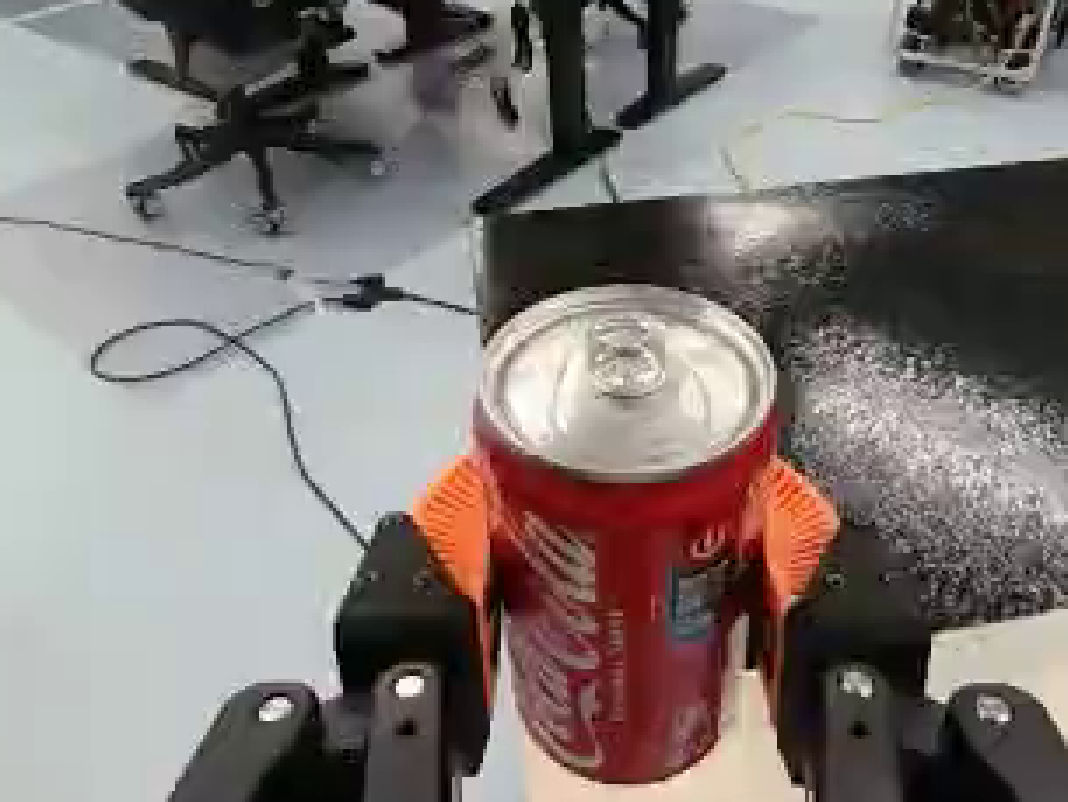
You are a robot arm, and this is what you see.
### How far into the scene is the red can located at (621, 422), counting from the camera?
14.7 centimeters

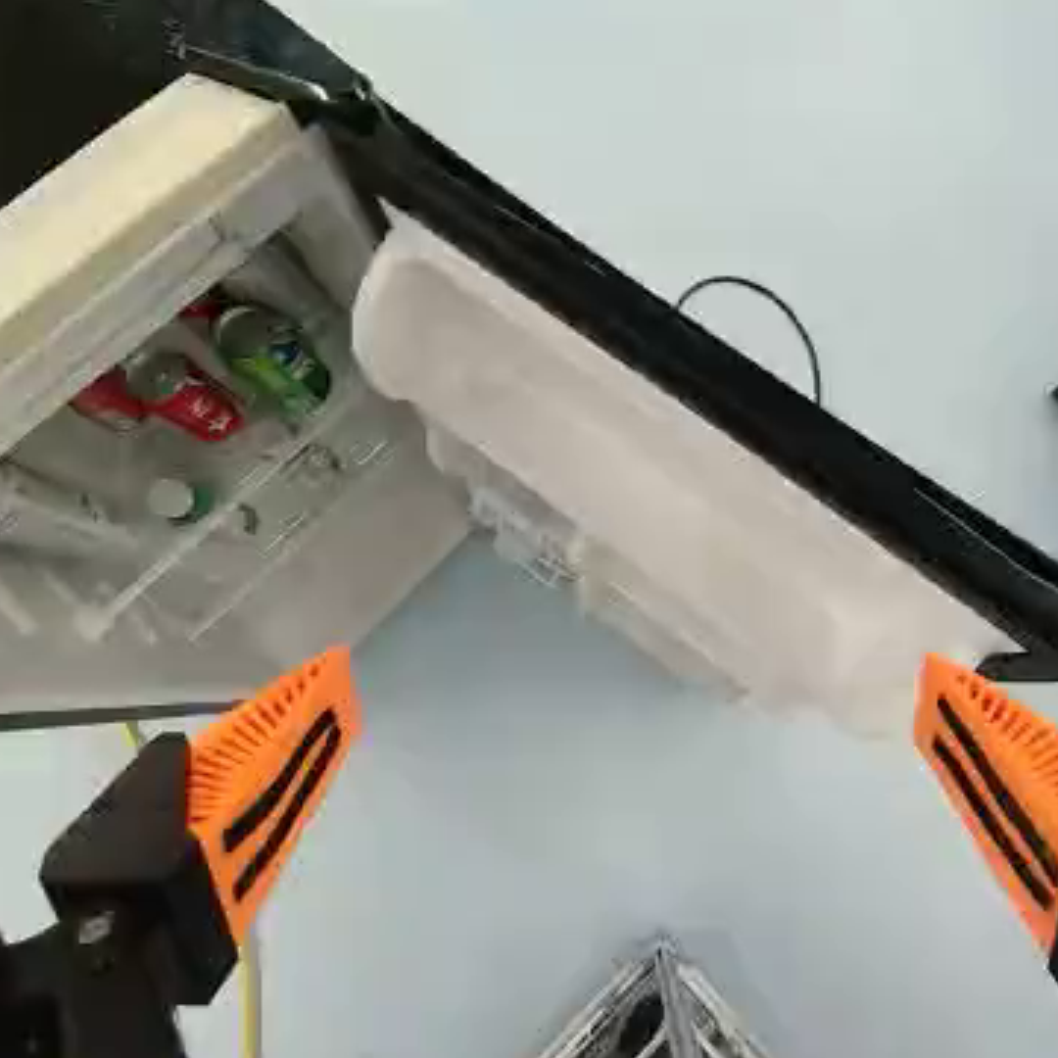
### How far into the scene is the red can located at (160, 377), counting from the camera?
61.9 centimeters

